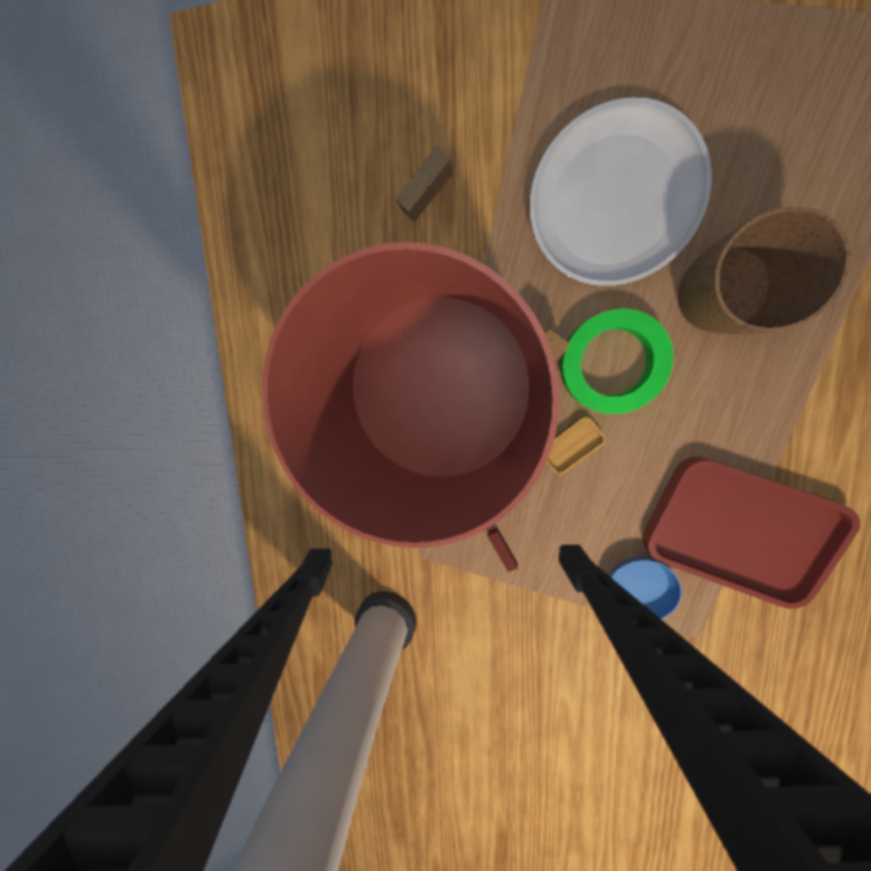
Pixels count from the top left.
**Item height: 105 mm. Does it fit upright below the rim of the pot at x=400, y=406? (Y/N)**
Y.

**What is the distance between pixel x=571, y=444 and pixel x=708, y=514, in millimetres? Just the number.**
179

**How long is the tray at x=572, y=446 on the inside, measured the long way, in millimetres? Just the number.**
67

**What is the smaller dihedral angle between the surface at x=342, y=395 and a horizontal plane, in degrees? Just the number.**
88

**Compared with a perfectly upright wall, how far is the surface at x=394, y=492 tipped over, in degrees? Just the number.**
1

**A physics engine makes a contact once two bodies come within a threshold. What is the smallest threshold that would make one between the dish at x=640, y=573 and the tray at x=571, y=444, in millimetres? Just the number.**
133

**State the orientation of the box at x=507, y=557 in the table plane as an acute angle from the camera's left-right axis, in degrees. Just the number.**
60

